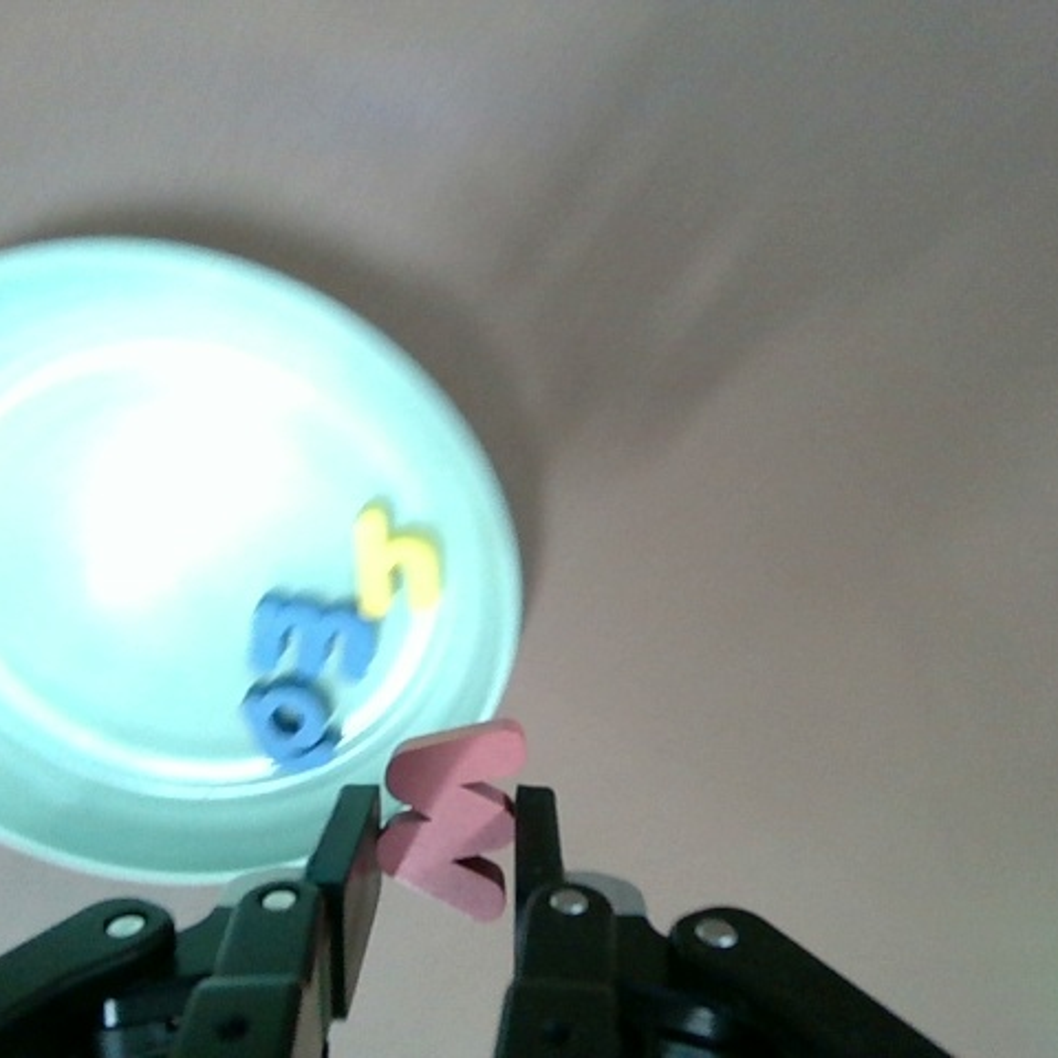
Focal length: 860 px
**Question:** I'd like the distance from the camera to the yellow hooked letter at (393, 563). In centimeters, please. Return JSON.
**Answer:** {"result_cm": 25.6}

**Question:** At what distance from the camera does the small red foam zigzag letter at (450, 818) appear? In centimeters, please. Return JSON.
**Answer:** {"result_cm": 14.9}

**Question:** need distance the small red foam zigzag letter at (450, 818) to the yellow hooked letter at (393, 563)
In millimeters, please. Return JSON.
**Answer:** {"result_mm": 117}

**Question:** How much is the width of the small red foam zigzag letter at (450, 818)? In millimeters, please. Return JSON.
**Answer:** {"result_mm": 19}

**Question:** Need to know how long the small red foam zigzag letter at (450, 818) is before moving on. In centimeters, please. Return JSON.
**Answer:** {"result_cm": 3.1}

